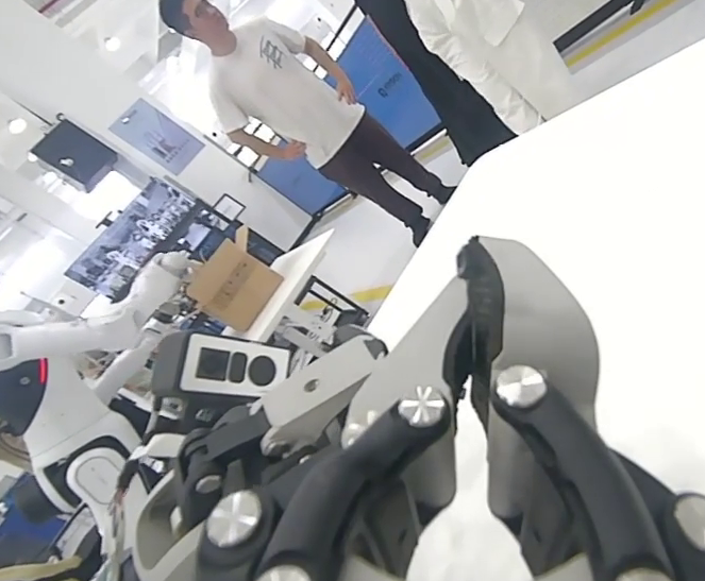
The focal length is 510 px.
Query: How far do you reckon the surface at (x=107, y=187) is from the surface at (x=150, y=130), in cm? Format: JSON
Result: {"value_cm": 64.9}
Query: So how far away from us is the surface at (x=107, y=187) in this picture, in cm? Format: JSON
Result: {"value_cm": 498.0}
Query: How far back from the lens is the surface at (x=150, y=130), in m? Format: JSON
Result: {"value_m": 4.819}
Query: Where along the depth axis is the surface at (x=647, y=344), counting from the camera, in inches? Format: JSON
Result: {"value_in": 9.9}
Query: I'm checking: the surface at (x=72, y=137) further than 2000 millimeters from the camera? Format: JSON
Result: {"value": true}
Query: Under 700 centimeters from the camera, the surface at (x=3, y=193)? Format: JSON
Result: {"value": true}
